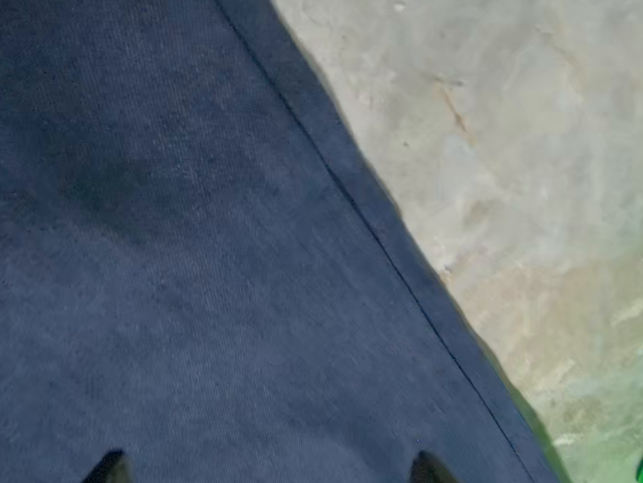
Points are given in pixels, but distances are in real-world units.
(1) How far is it from the spot at (265, 83) over to the spot at (608, 360)?
Solution: 27.5 cm
(2) Give the range difference of the spot at (341, 321) relative to the spot at (265, 83).
Solution: 5.2 cm
(3) Work out how far the spot at (193, 332) is from the camera's viewpoint.
Solution: 14.3 cm
(4) How far is the spot at (410, 242) from me, looking through this camera?
Solution: 17.7 cm
(5) In this picture, how far from the camera is the spot at (22, 144)?
Solution: 9.9 cm
(6) Depth to the spot at (617, 361), please.
Solution: 30.8 cm
(7) What is the depth value of the spot at (608, 360)?
Solution: 30.1 cm
